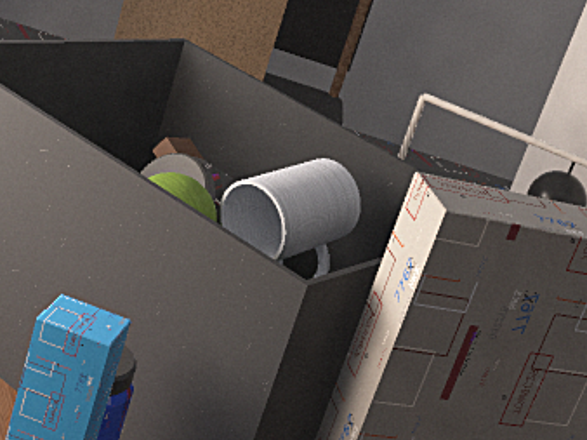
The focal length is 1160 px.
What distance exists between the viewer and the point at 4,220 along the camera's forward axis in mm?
914

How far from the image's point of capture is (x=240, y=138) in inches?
45.03

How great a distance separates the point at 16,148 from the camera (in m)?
0.895

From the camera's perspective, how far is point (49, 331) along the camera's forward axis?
0.655m

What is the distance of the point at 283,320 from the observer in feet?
2.497

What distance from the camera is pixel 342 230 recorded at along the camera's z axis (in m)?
1.003

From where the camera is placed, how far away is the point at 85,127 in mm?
1120

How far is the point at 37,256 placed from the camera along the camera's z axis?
897 mm

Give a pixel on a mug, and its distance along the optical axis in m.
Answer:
[303, 206], 0.950 m
